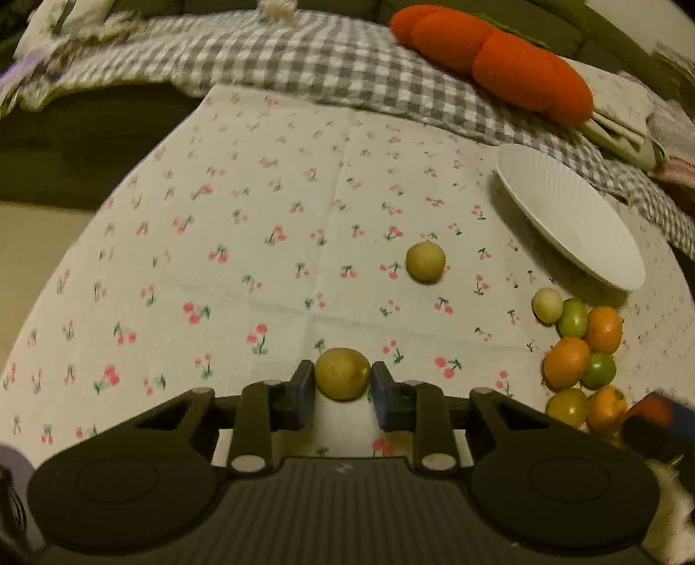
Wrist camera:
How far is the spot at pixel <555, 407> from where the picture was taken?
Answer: Approx. 0.161m
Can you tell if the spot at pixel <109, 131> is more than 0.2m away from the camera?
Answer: Yes
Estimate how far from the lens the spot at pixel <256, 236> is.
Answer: Approx. 0.214m
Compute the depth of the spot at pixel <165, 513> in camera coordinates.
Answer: Approx. 0.041m
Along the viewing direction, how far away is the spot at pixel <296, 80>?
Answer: Approx. 0.332m
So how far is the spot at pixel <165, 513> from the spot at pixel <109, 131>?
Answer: Approx. 0.589m
